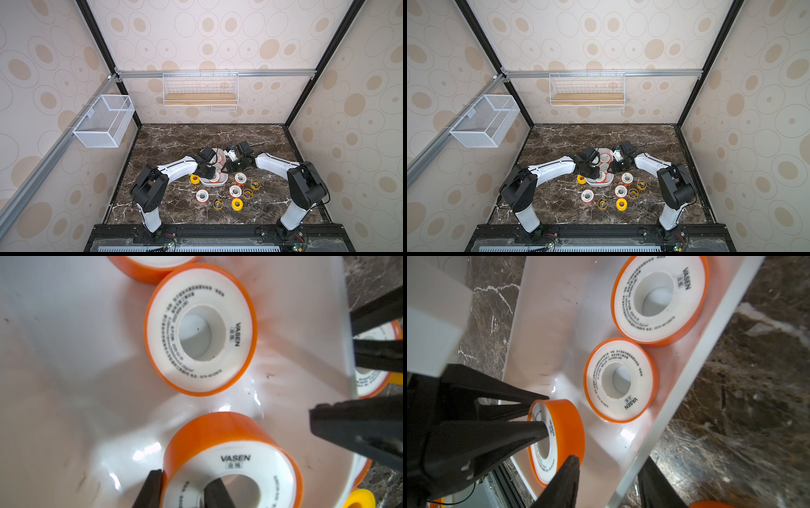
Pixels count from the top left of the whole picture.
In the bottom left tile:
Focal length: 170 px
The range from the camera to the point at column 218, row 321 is 111 mm.
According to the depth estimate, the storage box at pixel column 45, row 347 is 94 mm from the camera.
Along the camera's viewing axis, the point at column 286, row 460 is 85 mm out.
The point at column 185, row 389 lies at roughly 105 mm from the camera.
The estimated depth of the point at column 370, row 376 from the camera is 169 mm.
